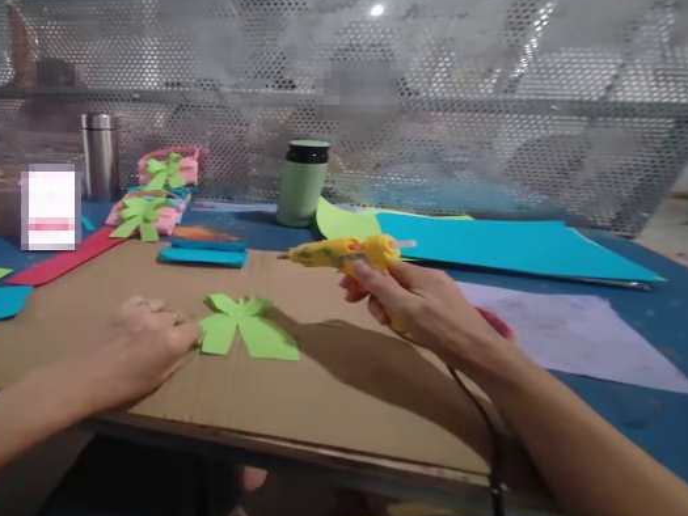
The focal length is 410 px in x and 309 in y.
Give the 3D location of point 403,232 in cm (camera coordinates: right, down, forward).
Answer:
(8.8, -5.7, 73.1)

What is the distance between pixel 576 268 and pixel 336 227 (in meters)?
0.304

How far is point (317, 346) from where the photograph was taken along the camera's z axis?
40.9 cm

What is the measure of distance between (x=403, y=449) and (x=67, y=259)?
1.480ft

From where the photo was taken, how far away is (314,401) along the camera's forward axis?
338 millimetres

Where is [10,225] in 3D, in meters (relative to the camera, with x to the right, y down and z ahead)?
(-0.490, -0.060, 0.494)

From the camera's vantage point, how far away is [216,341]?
0.378 m

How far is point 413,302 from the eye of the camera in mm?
342

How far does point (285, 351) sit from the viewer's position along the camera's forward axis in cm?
39.0

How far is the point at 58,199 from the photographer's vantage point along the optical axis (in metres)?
0.483

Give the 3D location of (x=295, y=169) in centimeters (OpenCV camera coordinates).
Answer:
(-7.4, -18.8, 66.3)

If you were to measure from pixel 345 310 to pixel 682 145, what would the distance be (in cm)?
67.8

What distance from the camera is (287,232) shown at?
685 millimetres

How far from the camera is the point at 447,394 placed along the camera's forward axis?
38.0cm

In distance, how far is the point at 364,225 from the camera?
2.419 ft
